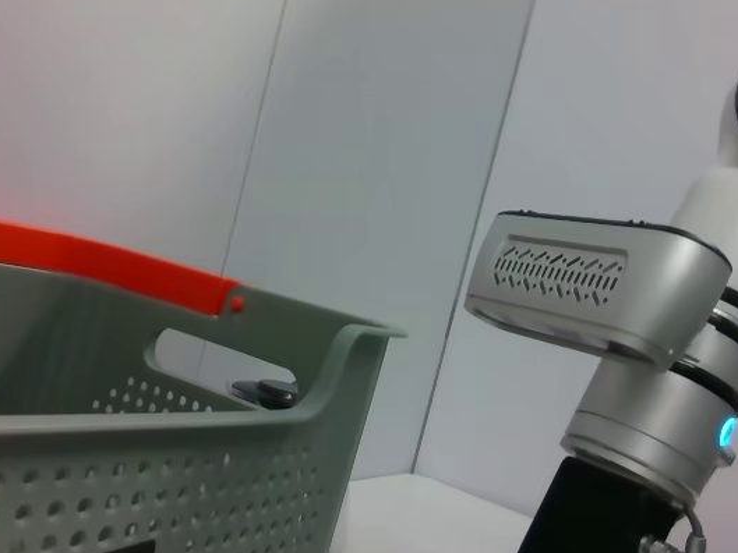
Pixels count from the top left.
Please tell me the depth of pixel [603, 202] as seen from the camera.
It's 0.904 m away.

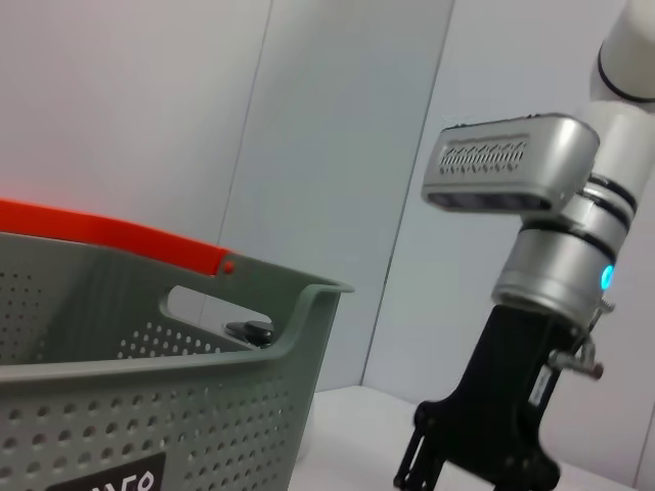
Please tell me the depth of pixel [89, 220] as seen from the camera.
It's 0.500 m away.

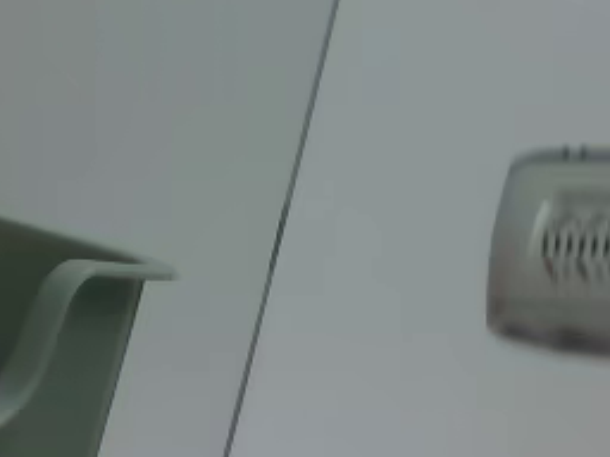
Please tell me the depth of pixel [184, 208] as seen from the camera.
It's 0.857 m away.

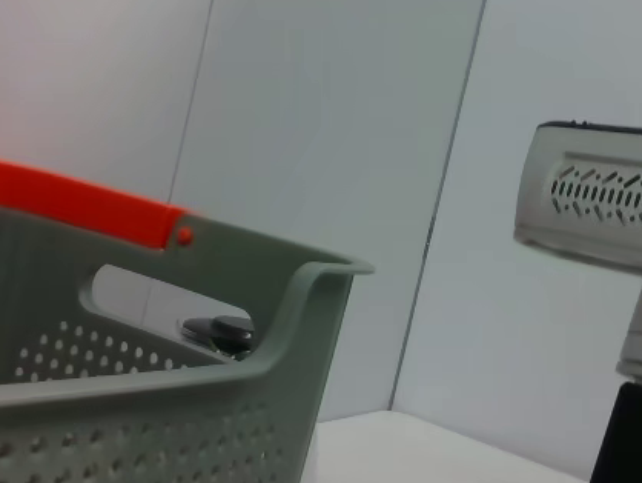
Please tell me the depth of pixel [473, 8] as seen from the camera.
It's 0.923 m away.

